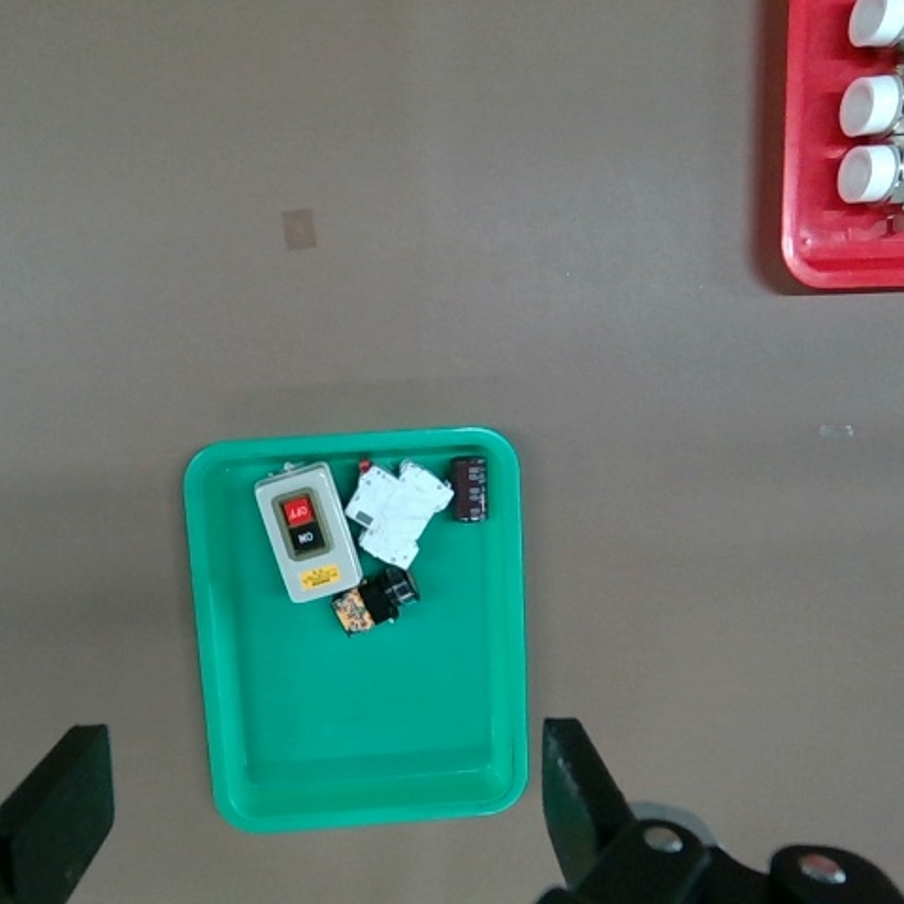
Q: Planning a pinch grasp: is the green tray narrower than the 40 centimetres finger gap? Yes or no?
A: yes
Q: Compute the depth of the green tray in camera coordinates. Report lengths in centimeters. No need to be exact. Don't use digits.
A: sixty-three centimetres
